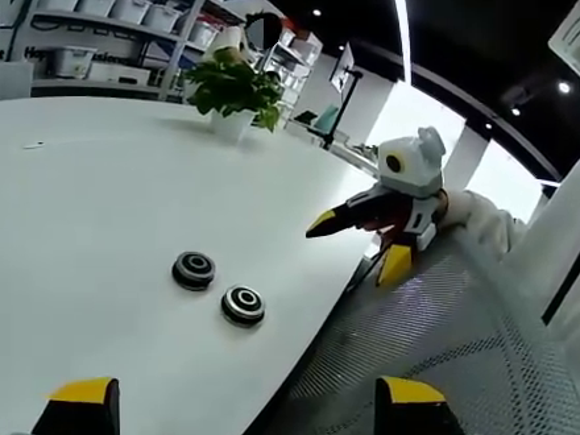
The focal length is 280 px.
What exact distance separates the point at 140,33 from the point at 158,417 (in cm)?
282.5

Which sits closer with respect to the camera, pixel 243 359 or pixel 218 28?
pixel 243 359

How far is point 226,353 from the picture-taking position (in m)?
0.213

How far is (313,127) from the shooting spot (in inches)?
87.72

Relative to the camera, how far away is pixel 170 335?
0.665 feet

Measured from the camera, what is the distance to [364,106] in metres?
5.263

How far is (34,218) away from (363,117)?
5769mm

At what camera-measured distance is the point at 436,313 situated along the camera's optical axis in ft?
0.802

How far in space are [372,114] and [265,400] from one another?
5796 millimetres

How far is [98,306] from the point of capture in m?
0.187

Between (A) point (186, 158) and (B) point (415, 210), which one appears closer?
(B) point (415, 210)

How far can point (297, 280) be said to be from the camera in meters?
0.364

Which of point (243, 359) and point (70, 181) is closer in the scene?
point (243, 359)

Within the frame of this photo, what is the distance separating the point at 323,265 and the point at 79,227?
13.85 inches

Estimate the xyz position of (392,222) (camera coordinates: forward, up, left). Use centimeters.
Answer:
(35.4, -0.3, -13.6)

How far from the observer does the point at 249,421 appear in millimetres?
165

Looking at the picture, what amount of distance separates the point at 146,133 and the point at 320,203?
508mm

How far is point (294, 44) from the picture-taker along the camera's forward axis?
3.975 m

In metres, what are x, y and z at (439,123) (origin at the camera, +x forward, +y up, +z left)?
(4.861, 1.980, -3.048)

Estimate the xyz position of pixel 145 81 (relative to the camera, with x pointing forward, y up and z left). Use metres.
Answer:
(2.270, 1.414, 1.362)

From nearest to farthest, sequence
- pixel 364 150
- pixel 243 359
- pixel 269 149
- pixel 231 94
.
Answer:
pixel 243 359
pixel 231 94
pixel 269 149
pixel 364 150

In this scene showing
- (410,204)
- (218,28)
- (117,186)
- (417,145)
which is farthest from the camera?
(218,28)

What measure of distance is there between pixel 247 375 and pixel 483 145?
618.3 cm
